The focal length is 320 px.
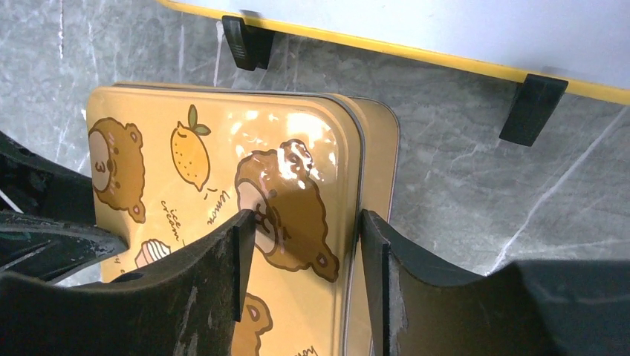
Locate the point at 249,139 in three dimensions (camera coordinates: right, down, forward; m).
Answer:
(-0.031, -0.016, 0.141)

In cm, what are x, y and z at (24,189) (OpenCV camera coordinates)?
(-20.2, 0.9, 21.7)

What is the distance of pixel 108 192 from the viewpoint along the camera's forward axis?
20.6cm

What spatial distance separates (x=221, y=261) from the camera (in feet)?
0.343

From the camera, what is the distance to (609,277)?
3.4 cm

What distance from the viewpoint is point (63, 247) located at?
0.632 feet

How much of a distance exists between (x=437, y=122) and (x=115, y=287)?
0.152 metres

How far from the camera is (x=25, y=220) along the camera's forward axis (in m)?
0.181

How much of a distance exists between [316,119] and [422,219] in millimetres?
92

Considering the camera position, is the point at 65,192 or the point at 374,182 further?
the point at 65,192

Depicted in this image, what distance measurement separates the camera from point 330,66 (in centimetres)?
19.0

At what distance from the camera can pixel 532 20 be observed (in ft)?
0.345

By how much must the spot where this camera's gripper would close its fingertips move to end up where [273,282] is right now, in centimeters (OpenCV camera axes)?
(-1.7, 3.2, 0.4)

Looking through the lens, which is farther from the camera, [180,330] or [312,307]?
[312,307]

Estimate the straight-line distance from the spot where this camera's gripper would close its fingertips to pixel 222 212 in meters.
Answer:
0.045

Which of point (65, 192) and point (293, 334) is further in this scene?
point (65, 192)

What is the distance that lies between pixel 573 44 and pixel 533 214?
0.079 meters

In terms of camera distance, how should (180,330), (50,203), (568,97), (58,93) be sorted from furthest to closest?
(58,93) → (50,203) → (568,97) → (180,330)

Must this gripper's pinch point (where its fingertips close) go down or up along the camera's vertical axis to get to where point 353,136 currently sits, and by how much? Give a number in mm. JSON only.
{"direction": "up", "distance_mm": 34}

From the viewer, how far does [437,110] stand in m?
0.165

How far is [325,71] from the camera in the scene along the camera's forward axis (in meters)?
0.192

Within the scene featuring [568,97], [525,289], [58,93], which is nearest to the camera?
[525,289]

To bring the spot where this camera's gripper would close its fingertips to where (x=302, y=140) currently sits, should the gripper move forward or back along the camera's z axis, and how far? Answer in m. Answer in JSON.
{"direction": "back", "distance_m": 0.021}

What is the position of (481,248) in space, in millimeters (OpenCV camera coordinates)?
(83, 37, 165)

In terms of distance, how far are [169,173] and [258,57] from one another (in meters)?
0.085

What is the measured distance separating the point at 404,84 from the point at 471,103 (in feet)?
0.115

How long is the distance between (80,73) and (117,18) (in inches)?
3.35
